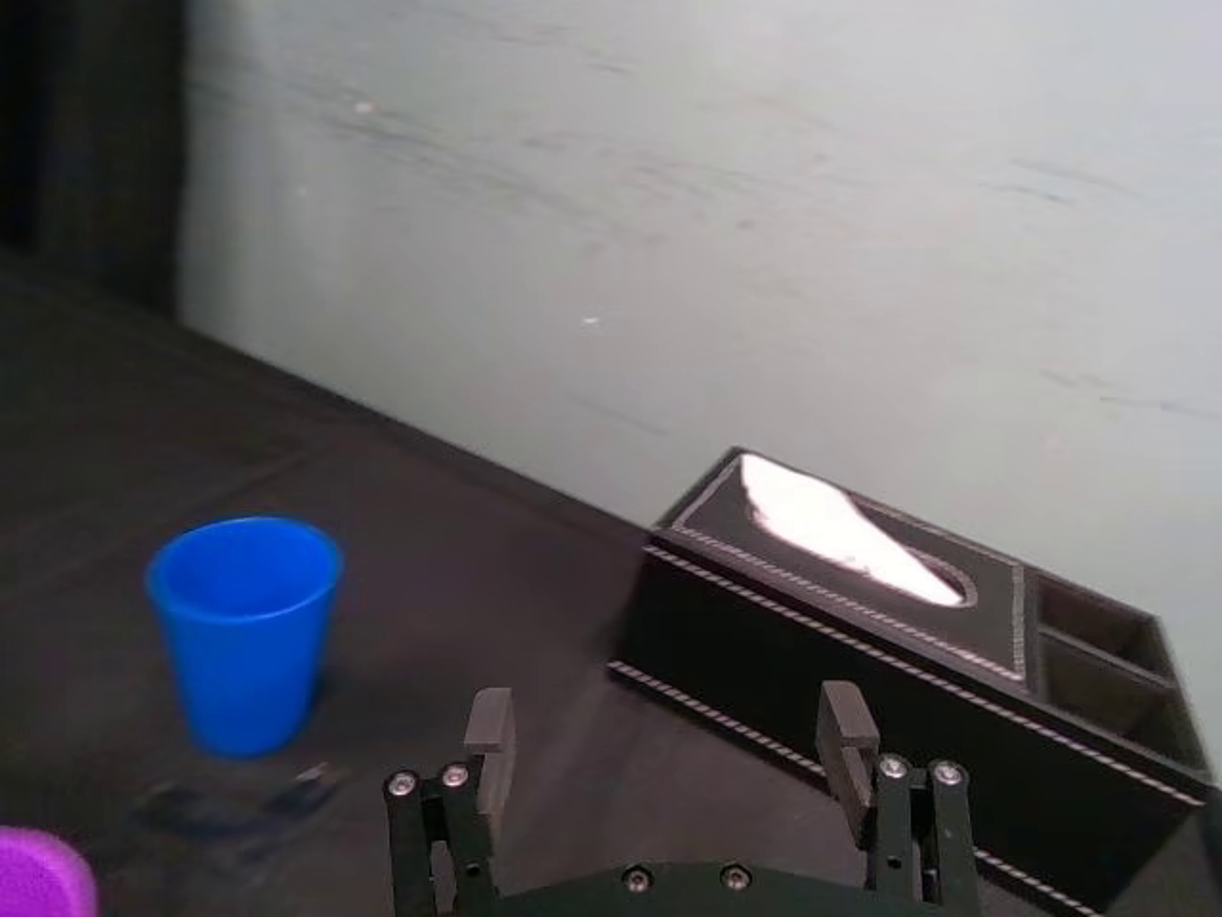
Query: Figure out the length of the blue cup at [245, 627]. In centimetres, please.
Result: About 9.3 centimetres
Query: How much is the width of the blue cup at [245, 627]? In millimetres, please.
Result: About 59 millimetres
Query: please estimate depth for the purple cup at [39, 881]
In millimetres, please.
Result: About 186 millimetres
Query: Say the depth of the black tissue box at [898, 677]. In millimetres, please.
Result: About 317 millimetres
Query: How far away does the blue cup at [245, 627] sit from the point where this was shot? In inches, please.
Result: About 10.3 inches
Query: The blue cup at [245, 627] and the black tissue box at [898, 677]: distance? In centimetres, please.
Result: About 25.7 centimetres
